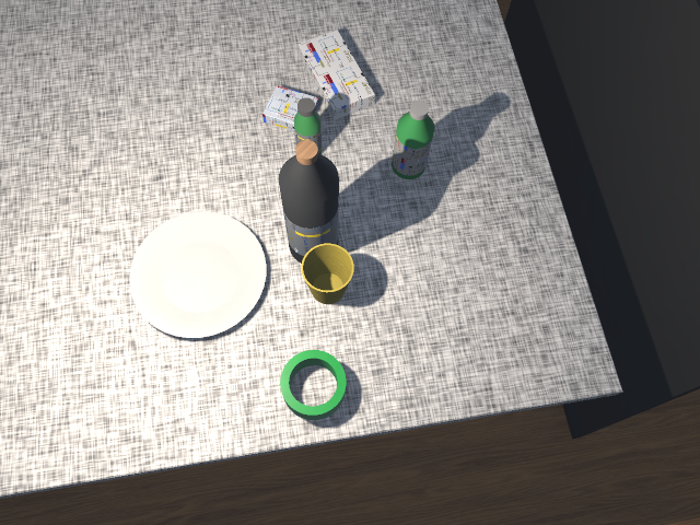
what is distance of the spot at [90, 334] to the camera
Answer in a sentence.
Answer:
The z-distance from the camera to the spot at [90, 334] is 1.113 m.
Along the viewing direction, how far away is the bottle @ [412, 141]? Answer in a sentence.
Answer:
The range from the camera to the bottle @ [412, 141] is 1.122 m.
How far from the camera would you say the cup @ [327, 271] is? Answer in a sentence.
Answer:
The estimated depth of the cup @ [327, 271] from the camera is 1.155 m.
Which object has the greater depth, the spot at [89, 370] or the spot at [394, 105]? Answer in a sentence.
Answer:
Comparing the spot at [89, 370] with the spot at [394, 105], the object at greater depth is the spot at [394, 105].
